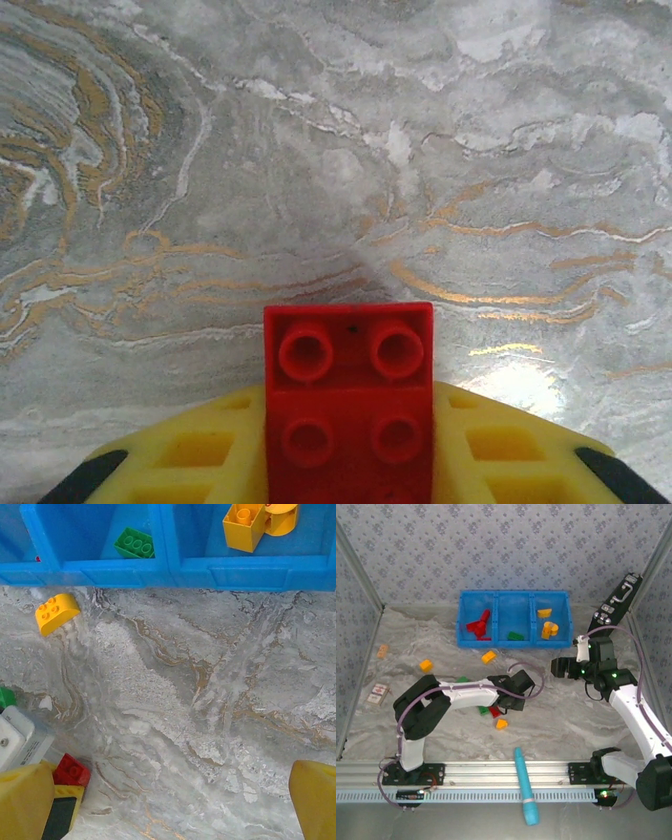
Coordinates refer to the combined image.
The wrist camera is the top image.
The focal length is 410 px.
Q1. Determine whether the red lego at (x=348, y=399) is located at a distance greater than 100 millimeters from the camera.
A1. No

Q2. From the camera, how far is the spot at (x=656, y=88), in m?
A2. Estimated at 0.099 meters.

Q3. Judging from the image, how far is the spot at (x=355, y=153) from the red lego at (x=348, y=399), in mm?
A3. About 52 millimeters.

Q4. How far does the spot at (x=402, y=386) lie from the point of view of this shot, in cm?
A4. Estimated at 7.5 centimeters.

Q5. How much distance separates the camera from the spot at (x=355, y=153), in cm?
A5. Approximately 9.3 centimeters.

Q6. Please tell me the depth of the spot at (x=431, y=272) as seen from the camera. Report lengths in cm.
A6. Estimated at 9.7 centimeters.

